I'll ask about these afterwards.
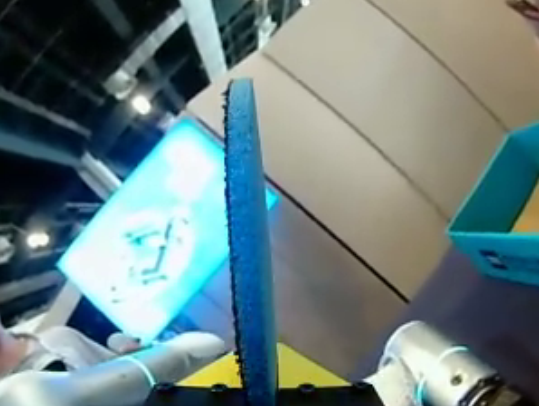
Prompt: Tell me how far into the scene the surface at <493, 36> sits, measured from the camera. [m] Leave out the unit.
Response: 2.11

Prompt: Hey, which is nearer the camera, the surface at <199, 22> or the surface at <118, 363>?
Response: surface at <118, 363>

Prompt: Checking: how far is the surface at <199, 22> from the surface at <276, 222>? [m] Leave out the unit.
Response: 5.18

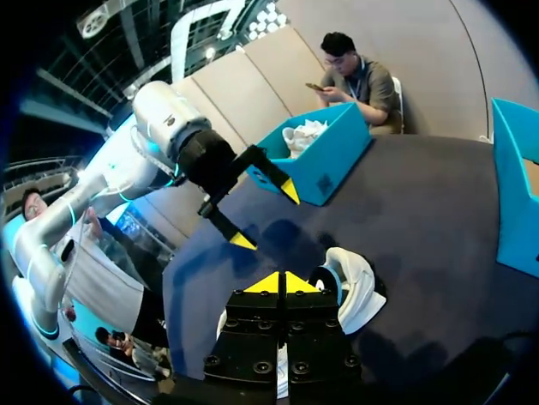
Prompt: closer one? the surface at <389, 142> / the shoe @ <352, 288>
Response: shoe @ <352, 288>

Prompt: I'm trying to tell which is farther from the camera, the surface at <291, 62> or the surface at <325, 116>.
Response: surface at <291, 62>

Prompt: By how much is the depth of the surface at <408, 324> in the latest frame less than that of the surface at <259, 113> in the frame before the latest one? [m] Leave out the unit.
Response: 1.96

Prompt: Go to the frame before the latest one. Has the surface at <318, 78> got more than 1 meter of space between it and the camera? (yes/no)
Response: Yes

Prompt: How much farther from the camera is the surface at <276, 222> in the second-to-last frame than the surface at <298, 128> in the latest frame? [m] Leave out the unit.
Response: 1.43

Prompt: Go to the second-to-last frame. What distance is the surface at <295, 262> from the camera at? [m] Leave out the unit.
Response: 2.04

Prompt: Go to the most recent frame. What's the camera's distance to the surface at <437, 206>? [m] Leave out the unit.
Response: 0.22

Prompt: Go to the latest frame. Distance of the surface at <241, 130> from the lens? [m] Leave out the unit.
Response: 2.13

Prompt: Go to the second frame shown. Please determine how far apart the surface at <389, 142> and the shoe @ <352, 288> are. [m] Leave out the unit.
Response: 0.47

